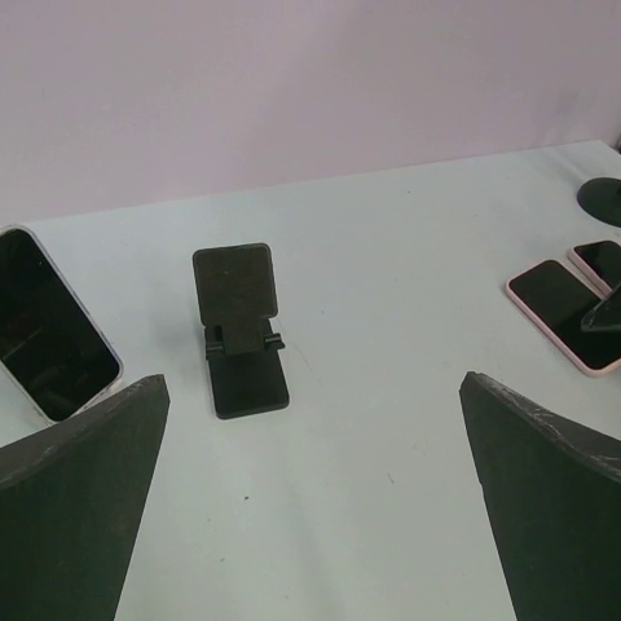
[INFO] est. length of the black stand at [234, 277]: 15.5 cm.
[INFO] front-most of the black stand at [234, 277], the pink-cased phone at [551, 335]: The black stand.
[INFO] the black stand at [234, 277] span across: 6.0 cm.
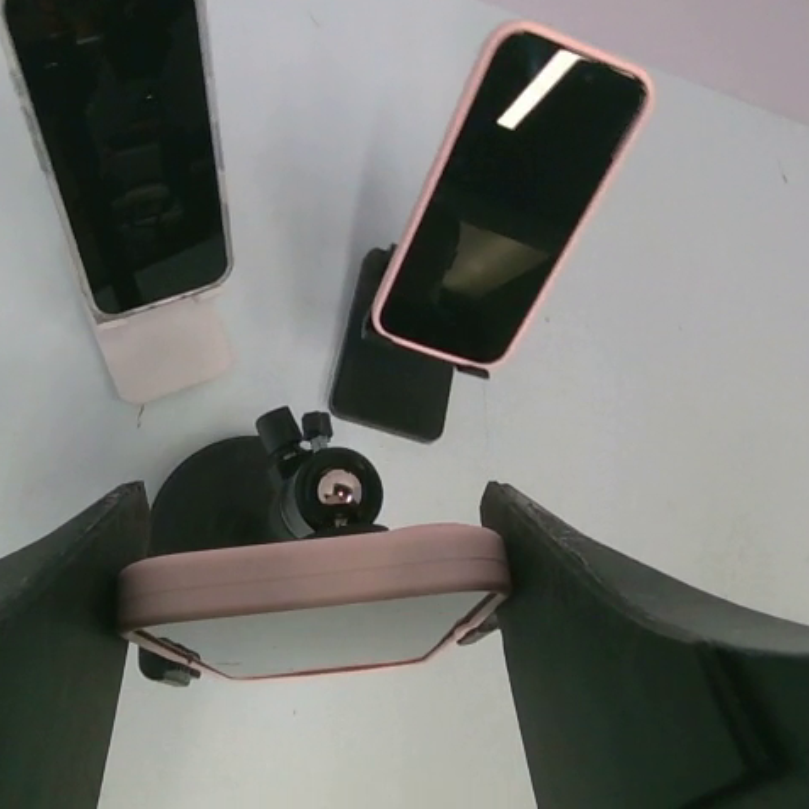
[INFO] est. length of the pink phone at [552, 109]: 15.0 cm.
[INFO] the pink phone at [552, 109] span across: 7.4 cm.
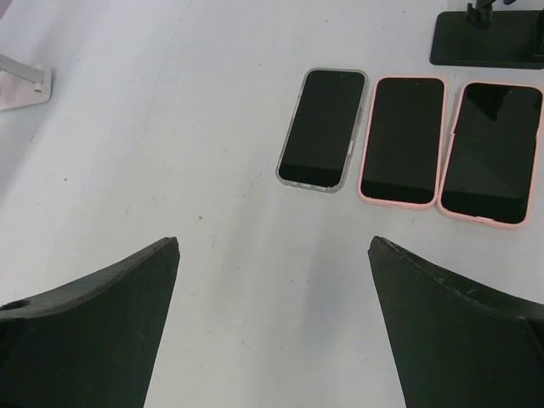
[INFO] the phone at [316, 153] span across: 7.5 cm.
